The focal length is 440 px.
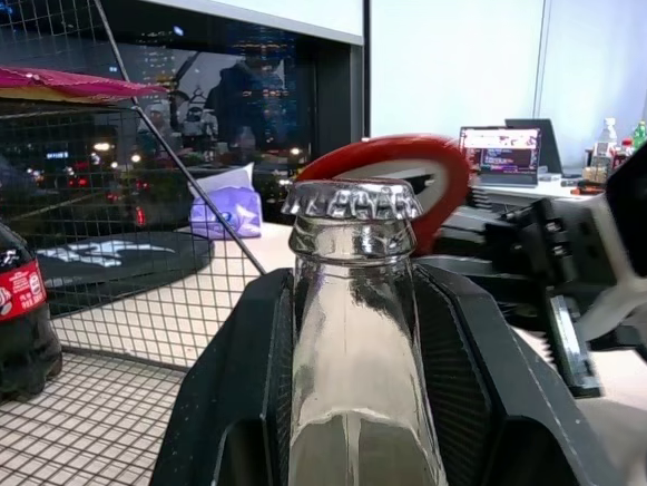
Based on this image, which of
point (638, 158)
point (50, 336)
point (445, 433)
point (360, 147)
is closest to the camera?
point (445, 433)

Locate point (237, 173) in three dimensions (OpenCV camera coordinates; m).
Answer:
(-0.144, -0.118, 0.746)

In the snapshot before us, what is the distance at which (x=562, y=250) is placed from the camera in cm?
17.6

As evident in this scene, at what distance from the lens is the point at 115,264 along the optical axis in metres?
0.508

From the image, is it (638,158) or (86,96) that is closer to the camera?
(638,158)

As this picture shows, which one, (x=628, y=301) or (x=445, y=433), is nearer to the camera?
(x=445, y=433)

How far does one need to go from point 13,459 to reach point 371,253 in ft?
0.944

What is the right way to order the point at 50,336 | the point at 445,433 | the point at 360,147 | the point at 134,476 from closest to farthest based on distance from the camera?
the point at 445,433 < the point at 360,147 < the point at 134,476 < the point at 50,336

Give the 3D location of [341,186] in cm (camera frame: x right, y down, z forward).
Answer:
(0.4, -1.1, 8.7)

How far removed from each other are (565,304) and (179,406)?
15.8 cm

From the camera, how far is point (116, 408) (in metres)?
0.305

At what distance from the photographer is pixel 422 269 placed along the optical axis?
0.321 ft

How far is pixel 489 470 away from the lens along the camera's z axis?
0.061 m

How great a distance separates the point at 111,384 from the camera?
1.100ft

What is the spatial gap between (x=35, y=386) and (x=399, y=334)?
0.337 m

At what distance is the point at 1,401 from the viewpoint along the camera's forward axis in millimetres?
310

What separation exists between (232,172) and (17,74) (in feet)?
1.814

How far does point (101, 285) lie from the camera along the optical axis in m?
0.477

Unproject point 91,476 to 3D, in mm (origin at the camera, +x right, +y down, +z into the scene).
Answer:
(-130, 131, 240)

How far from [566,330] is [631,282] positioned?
0.034 metres

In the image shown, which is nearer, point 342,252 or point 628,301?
point 342,252

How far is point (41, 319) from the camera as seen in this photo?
1.040ft

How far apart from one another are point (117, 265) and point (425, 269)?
0.483 meters
